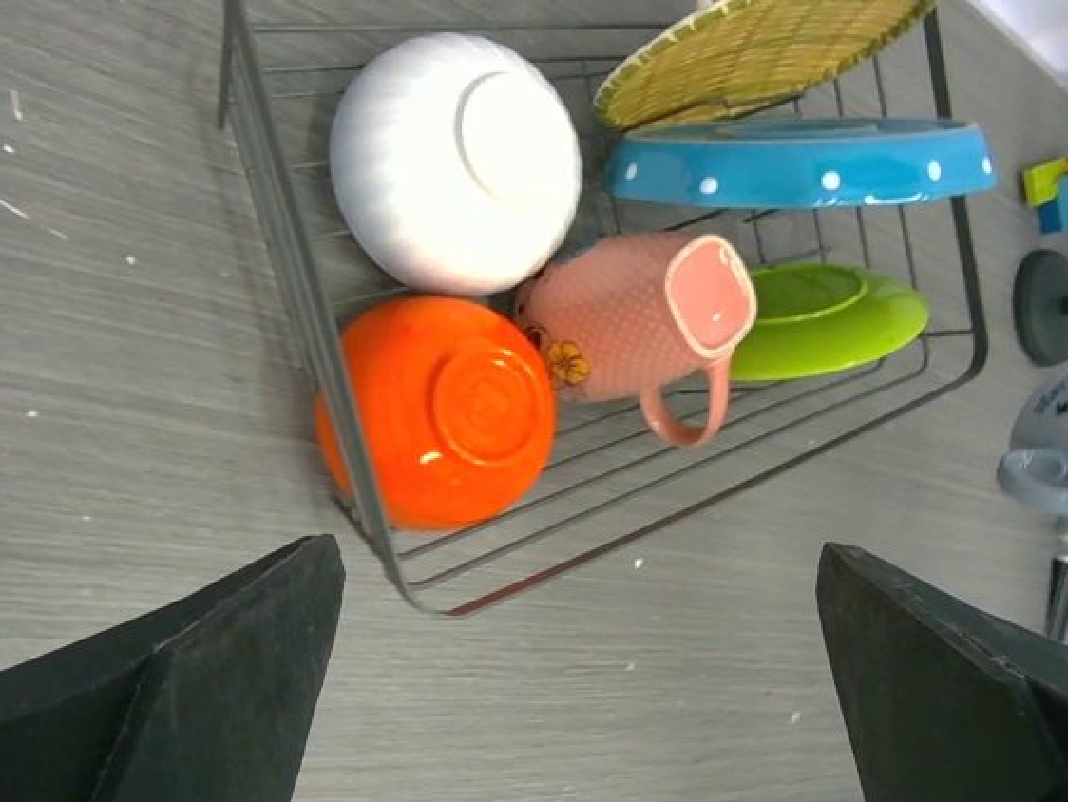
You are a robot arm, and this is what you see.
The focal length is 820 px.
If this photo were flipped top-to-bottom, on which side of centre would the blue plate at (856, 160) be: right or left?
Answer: right
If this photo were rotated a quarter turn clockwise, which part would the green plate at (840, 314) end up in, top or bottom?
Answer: bottom
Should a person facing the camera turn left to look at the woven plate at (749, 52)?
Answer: yes
